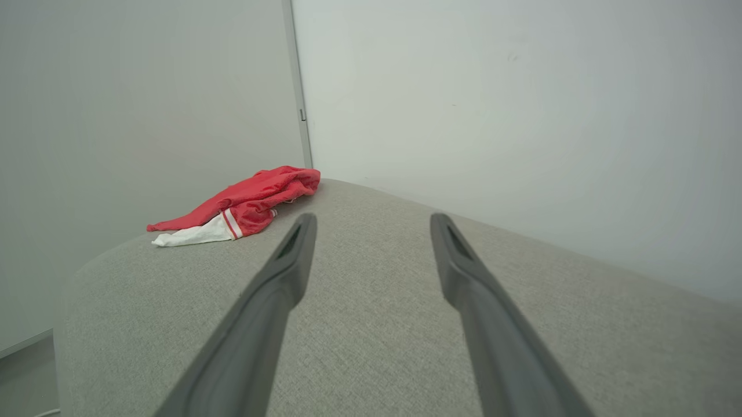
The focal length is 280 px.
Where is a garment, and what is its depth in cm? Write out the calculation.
Pixel: (235, 215)
Edge pixels: (167, 245), (319, 172)
Size in pixels = √((319 − 167)² + (245 − 172)²) = 169 px
Physical size ≈ 27.5 cm
Depth = focal length × physical size / size in pixels = 280 × 27.5 / 169 = 45.6 cm
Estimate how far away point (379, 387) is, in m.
0.213
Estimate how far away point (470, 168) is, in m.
0.620
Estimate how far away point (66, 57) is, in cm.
51.8
